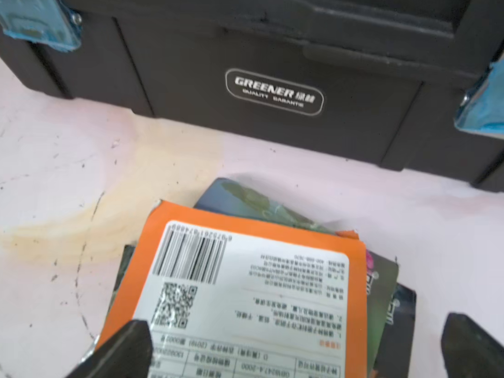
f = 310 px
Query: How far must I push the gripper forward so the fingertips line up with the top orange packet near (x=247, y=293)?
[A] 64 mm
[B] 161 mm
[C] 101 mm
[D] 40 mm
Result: D
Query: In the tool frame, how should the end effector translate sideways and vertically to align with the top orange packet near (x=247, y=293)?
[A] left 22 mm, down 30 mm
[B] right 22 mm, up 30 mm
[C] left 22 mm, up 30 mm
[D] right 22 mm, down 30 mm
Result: A
